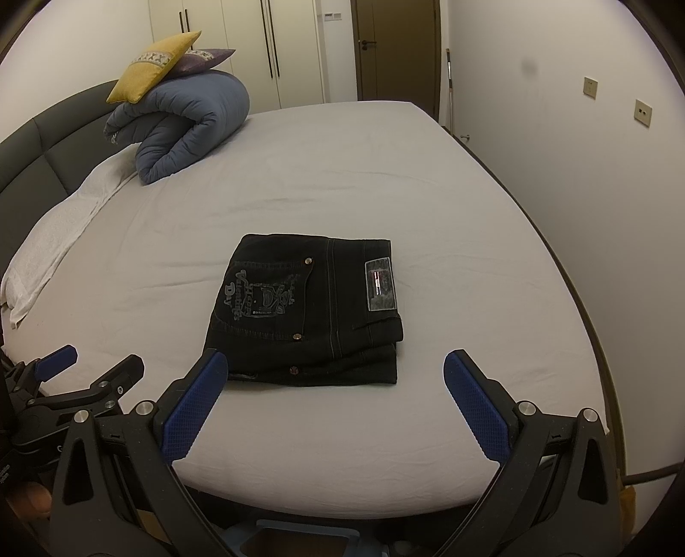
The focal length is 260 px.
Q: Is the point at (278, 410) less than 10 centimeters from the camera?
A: Nope.
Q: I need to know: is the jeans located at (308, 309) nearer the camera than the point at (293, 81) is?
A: Yep.
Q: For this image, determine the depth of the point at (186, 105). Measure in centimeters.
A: Depth: 75.1 centimeters.
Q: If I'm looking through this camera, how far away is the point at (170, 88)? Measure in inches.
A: I'd say 27.9 inches.
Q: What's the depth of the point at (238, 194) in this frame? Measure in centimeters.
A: Its depth is about 63.3 centimeters.
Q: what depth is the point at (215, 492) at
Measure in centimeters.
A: 21.1 centimeters from the camera.
